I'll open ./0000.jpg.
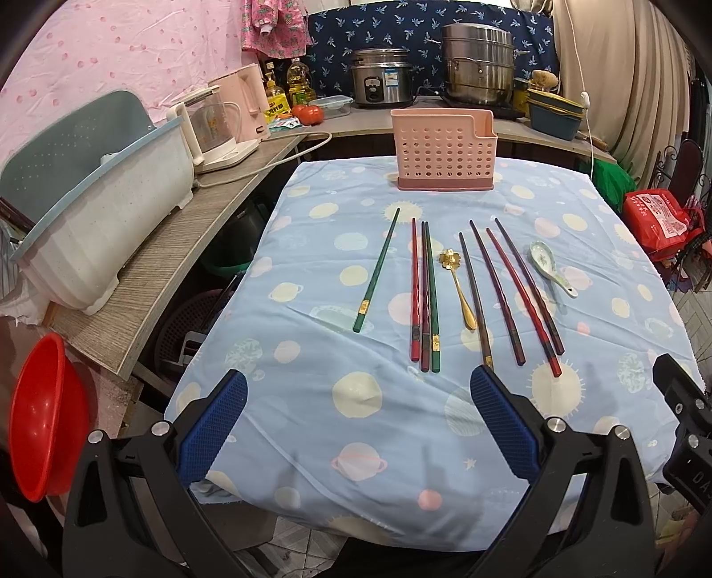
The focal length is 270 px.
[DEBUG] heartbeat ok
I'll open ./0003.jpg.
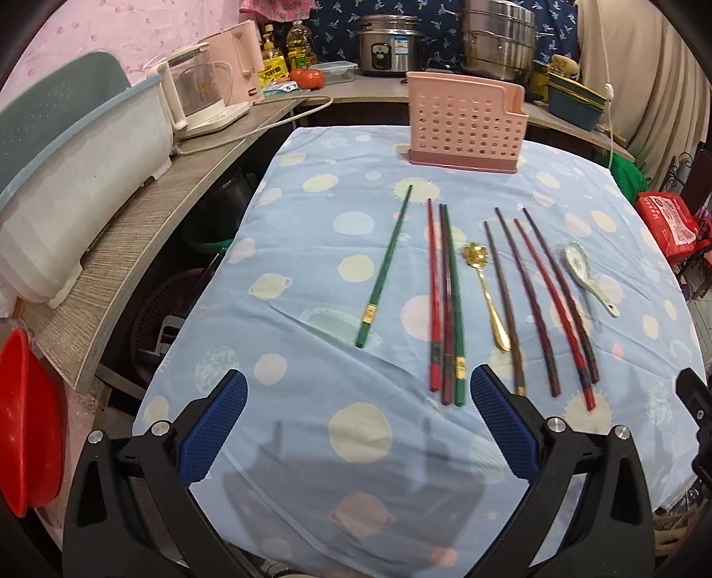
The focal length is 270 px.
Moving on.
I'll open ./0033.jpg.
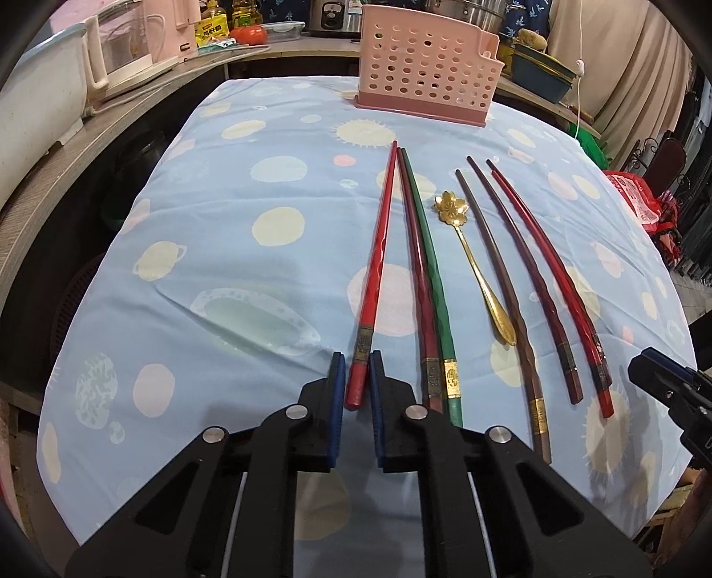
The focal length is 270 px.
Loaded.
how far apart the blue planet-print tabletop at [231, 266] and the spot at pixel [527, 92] 88.5 centimetres.
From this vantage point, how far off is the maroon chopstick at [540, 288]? 15.7 centimetres.
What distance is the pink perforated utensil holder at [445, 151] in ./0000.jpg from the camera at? 40.6 centimetres.
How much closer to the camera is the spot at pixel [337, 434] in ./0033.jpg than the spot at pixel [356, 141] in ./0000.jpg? 68.4 centimetres.
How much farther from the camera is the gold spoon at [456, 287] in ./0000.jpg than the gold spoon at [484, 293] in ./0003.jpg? 6.7 centimetres.
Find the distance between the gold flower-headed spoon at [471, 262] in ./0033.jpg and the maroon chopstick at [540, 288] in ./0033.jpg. 5.6 centimetres.
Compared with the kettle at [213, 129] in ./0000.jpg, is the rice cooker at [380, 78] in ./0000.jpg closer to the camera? No.
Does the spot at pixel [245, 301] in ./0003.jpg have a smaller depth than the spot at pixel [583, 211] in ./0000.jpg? Yes.
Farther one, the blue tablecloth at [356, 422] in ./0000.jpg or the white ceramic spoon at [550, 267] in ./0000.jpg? The white ceramic spoon.
